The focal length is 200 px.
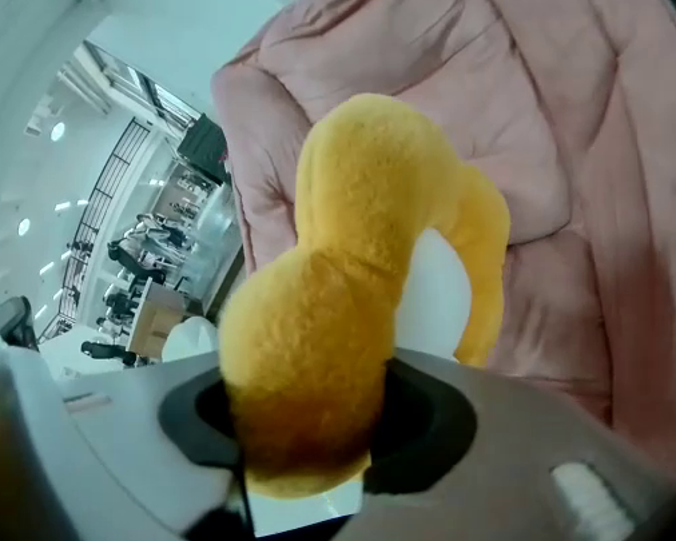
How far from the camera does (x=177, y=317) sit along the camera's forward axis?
140.9 cm

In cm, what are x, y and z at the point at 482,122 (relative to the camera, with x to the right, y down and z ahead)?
(19.8, -18.7, 19.6)

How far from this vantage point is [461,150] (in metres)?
0.24

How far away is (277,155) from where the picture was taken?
26.9 cm

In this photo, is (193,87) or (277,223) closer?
(277,223)

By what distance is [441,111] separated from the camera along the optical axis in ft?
0.70

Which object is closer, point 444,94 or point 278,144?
point 444,94

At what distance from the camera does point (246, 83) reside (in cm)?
23.6

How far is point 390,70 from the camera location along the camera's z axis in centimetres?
20.1

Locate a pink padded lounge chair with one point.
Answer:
(583, 110)

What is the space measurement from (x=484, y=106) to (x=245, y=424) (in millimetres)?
373

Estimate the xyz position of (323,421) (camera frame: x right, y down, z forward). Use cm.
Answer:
(-0.4, 6.0, 7.1)

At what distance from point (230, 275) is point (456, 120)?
1787 mm

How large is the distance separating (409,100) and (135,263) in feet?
9.15

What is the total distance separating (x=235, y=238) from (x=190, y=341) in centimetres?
97.5

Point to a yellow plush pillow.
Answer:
[344,298]

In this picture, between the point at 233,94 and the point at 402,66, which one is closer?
the point at 402,66

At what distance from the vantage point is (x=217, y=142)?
1.57 meters

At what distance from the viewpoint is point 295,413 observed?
7.0 cm
